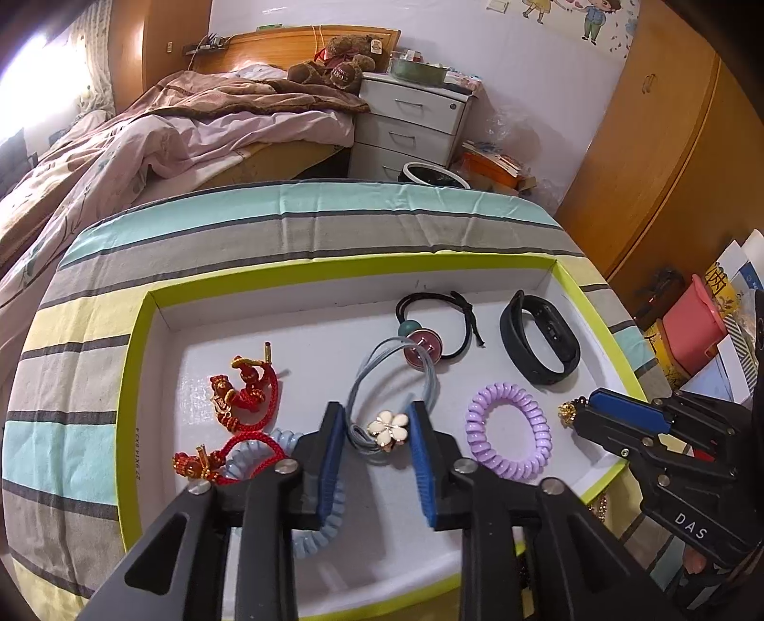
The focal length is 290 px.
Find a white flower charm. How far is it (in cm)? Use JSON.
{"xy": [388, 428], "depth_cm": 12.1}
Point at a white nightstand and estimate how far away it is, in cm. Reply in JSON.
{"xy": [412, 123], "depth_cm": 87.1}
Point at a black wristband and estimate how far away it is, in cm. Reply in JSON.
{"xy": [550, 322], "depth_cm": 18.0}
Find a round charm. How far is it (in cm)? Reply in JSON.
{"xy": [425, 337], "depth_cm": 15.0}
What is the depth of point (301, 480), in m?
0.076
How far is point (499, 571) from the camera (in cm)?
4.2
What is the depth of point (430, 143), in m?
0.916
